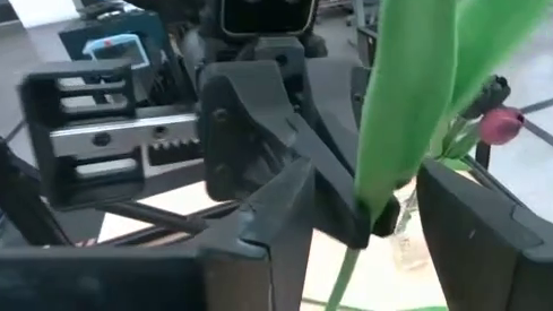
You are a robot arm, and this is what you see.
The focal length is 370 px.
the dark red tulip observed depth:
13.8 inches
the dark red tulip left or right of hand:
right
